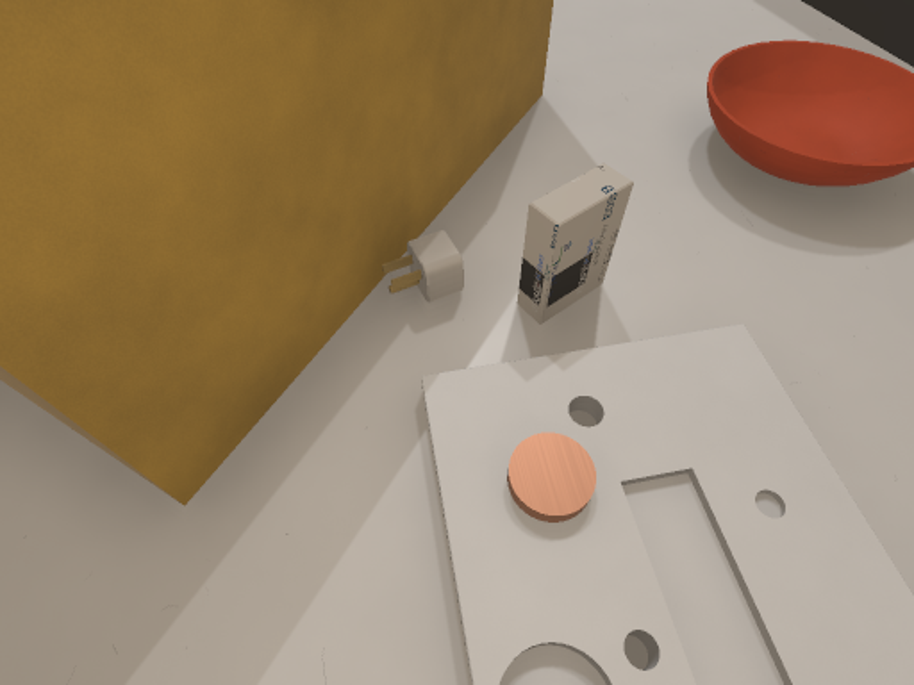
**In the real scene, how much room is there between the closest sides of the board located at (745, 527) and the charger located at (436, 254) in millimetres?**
about 54 mm

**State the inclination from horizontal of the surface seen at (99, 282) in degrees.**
about 90 deg

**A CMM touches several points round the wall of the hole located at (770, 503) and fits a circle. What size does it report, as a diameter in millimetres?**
about 12 mm

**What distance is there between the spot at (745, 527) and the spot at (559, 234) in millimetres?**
about 145 mm

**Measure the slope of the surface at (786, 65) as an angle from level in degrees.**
about 60 deg

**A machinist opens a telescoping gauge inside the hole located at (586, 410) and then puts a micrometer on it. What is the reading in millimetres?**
about 16 mm

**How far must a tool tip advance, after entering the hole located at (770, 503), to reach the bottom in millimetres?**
about 4 mm

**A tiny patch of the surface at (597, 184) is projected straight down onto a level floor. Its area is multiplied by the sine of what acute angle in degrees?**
about 90 deg

